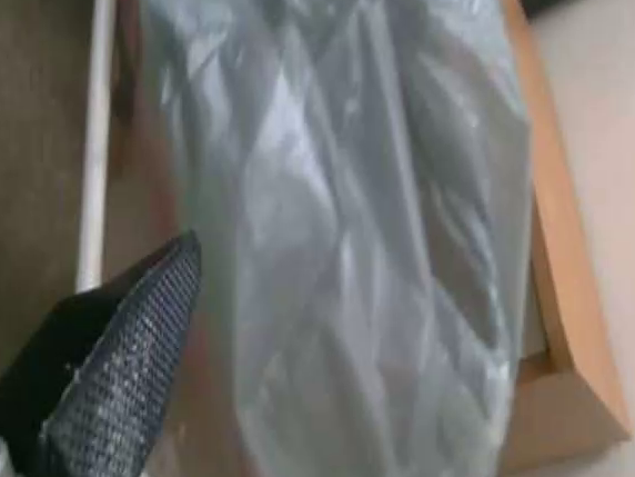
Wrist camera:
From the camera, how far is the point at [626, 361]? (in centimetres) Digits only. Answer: 61.6
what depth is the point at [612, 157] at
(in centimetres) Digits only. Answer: 67.9
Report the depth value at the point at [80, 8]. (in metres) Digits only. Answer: 0.685
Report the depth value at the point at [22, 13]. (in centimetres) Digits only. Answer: 62.3
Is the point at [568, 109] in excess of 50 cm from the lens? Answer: yes
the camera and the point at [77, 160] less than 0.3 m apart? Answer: no
